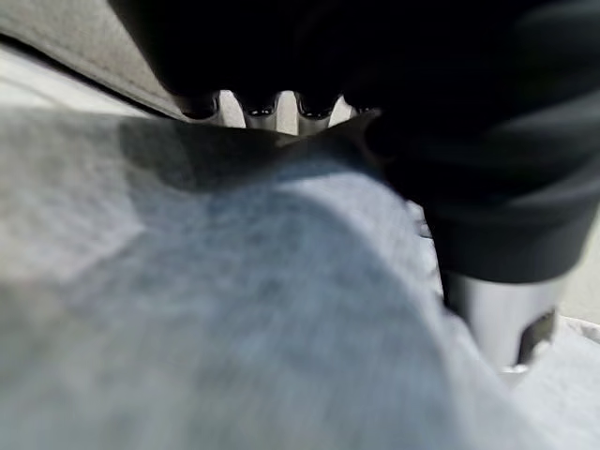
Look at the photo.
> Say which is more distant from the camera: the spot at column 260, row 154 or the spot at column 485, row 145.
When the spot at column 260, row 154 and the spot at column 485, row 145 are compared by camera distance, the farther is the spot at column 260, row 154.
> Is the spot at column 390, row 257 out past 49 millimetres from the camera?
Yes
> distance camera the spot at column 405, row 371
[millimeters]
The camera depth at the spot at column 405, row 371 is 63 millimetres.
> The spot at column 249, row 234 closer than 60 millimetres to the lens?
No
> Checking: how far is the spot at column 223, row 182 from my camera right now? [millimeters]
Looking through the camera, the spot at column 223, row 182 is about 91 millimetres away.
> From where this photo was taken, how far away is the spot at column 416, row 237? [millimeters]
From the viewpoint of this photo, the spot at column 416, row 237 is 85 millimetres away.
